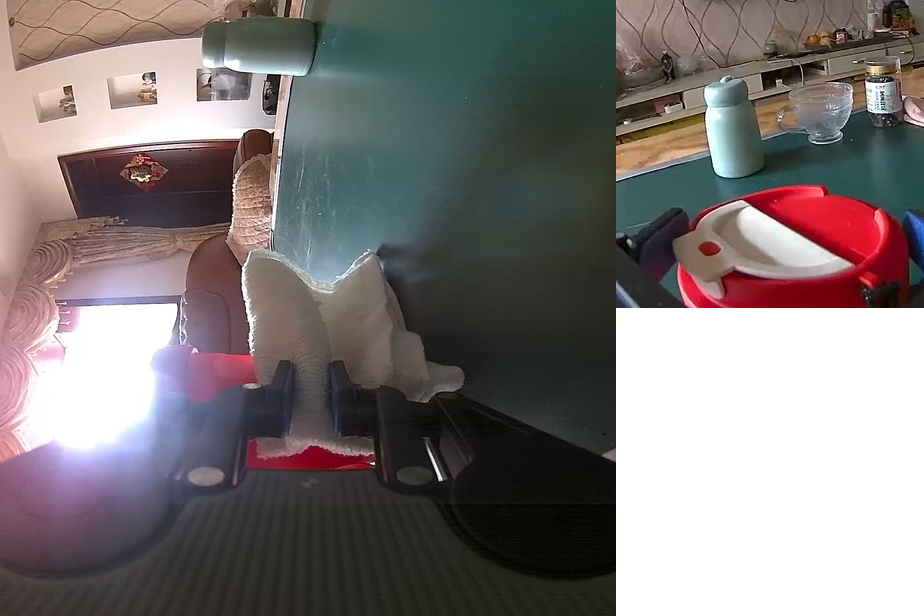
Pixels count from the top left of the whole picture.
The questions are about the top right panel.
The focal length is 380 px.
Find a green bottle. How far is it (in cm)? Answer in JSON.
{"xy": [734, 130], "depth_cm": 56.3}
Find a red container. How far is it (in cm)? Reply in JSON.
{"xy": [793, 255], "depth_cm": 11.7}
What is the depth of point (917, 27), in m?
3.522
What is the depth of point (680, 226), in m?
0.132
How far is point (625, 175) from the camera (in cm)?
66.5
